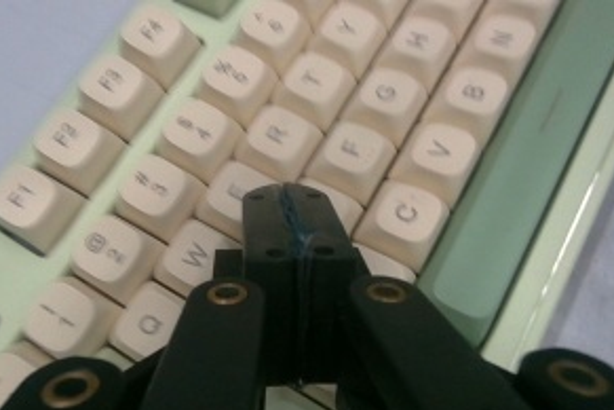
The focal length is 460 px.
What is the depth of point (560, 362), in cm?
6.4
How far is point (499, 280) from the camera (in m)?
0.100
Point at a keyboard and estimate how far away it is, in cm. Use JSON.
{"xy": [448, 110], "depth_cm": 11.4}
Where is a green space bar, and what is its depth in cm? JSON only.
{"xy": [467, 277], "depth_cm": 10.0}
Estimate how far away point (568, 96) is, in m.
0.111
